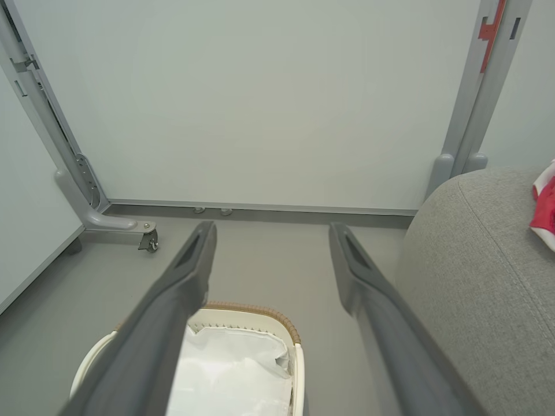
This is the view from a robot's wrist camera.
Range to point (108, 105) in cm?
73.0

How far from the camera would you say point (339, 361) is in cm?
52.1

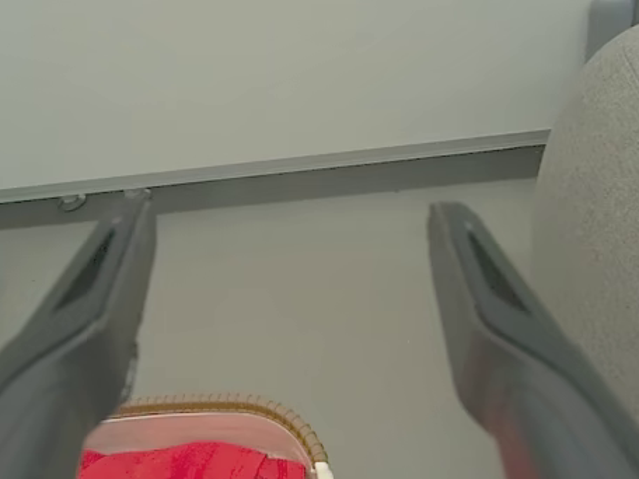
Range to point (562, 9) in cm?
70.8

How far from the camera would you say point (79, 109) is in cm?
79.4

